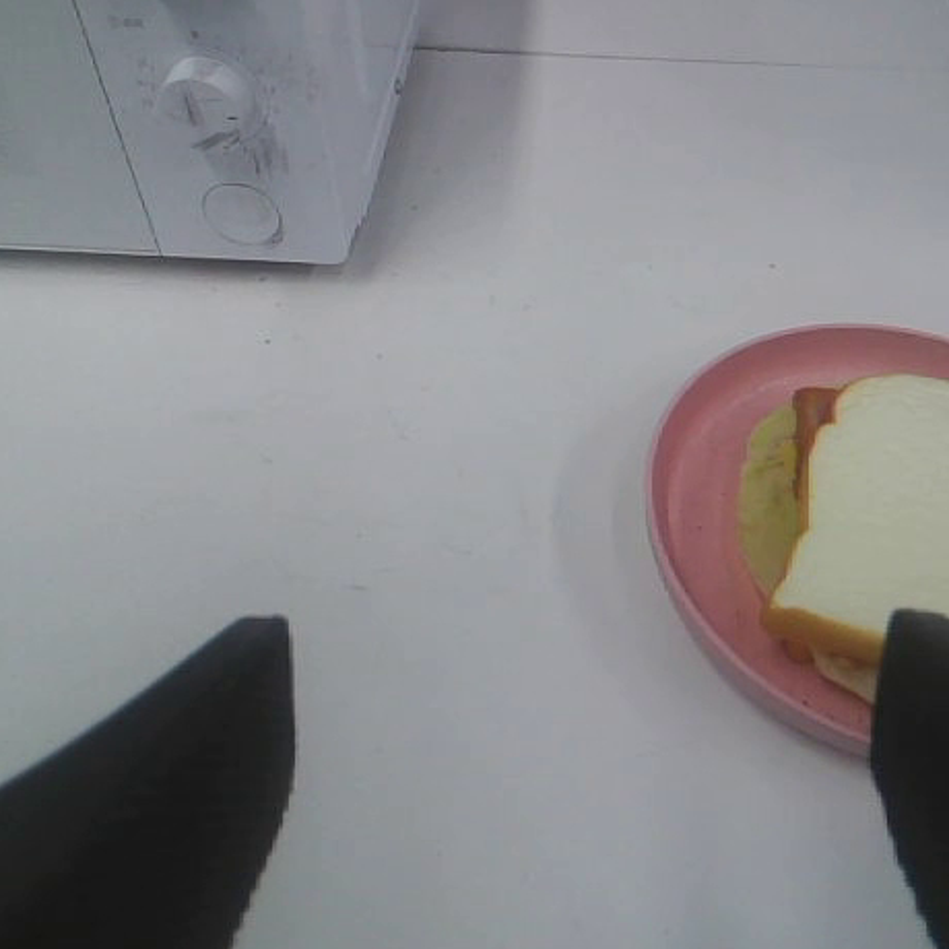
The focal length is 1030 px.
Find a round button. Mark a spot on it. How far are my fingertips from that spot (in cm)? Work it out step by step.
Where the fingertips would meet: pixel (587, 687), depth: about 12.0 cm
Round button: pixel (240, 211), depth: about 49.7 cm
Forward = object depth - fingertip depth = 49.7 - 12.0 = 37.7 cm
Right of the fingertips: about -16.6 cm
Down from the fingertips: about -13.1 cm
Straight-line distance = sqrt(forward^2 + right^2 + down^2) = sqrt(37.7^2 + (-16.6)^2 + (-13.1)^2) = 43.2 cm
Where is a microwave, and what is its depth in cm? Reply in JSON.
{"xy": [161, 110], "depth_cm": 43.9}
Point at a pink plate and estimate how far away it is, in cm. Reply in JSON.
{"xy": [706, 423], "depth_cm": 45.7}
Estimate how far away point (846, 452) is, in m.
0.405
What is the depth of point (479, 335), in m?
0.515
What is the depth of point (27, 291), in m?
0.525
